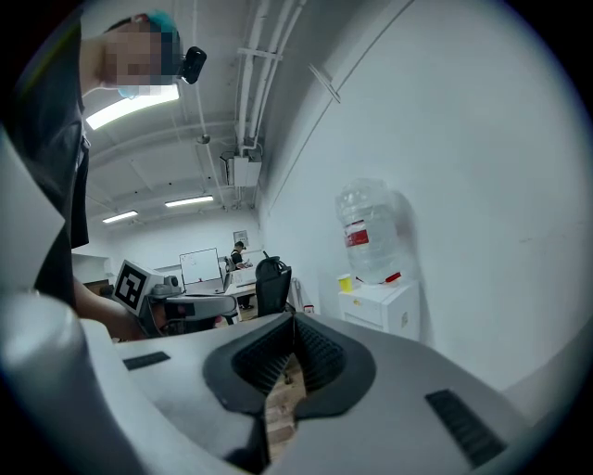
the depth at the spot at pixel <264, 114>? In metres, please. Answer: around 1.791 m
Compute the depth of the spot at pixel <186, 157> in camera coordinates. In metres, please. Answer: around 2.136 m
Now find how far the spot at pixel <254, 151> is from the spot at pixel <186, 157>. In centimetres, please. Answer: around 146.1 cm
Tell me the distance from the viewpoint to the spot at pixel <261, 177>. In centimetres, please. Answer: around 310.9 cm
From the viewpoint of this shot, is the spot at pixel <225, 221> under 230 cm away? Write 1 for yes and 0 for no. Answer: 0
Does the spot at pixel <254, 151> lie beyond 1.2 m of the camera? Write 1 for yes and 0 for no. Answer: 1
